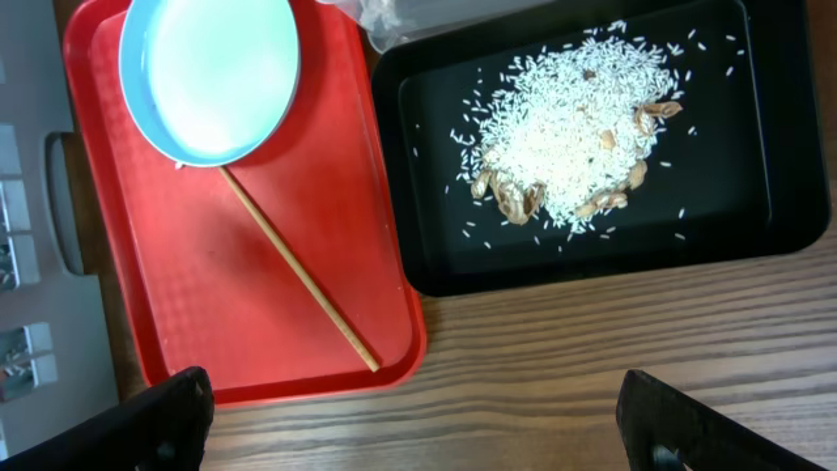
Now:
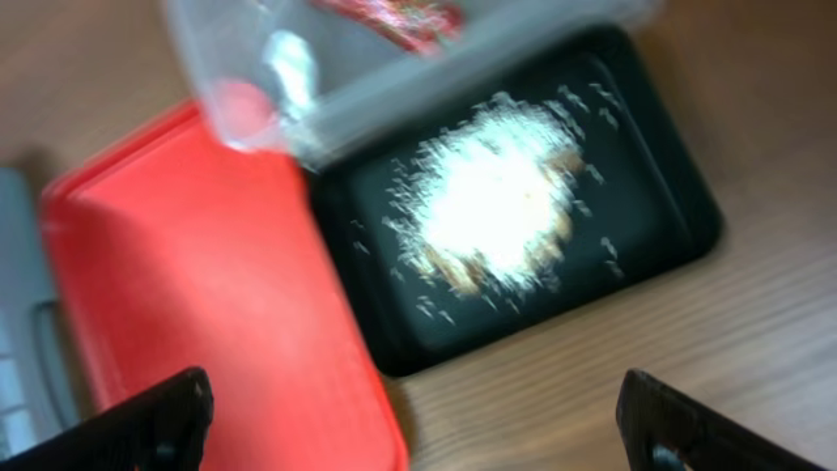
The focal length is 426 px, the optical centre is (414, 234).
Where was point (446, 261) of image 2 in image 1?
[502, 184]
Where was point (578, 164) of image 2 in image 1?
[676, 111]
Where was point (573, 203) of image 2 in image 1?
[656, 153]
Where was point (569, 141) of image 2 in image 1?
[674, 87]
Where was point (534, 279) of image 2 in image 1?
[588, 224]
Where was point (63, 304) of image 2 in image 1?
[79, 137]
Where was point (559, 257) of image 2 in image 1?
[622, 206]
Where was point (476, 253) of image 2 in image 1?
[536, 183]
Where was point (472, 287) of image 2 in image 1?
[522, 218]
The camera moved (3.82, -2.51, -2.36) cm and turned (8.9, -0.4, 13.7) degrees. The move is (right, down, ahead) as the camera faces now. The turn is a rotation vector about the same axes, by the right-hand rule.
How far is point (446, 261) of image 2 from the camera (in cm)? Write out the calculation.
In image 1: (502, 184)
Lens distortion: small
Without the rotation = (502, 184) rotated by (-8.9, 0.4, -13.7) degrees = (498, 230)
Disparity in x = 498 - 446 = 52 px
Pixels from centre = 498 - 414 = 84 px
Depth = (focal length * move right - pixels from centre * move ahead) / disparity = (426 * 3.82 - 84 * (-2.36)) / 52 = (1627.32 - (-198.24)) / 52 = 1825.56 / 52 = 35.1 cm
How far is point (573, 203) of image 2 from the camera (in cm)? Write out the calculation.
In image 1: (656, 153)
Lens distortion: small
Without the rotation = (656, 153) rotated by (-8.9, 0.4, -13.7) degrees = (636, 166)
Disparity in x = 636 - 573 = 63 px
Pixels from centre = 636 - 414 = 222 px
Depth = (focal length * move right - pixels from centre * move ahead) / disparity = (426 * 3.82 - 222 * (-2.36)) / 63 = (1627.32 - (-523.92)) / 63 = 2151.24 / 63 = 34.1 cm
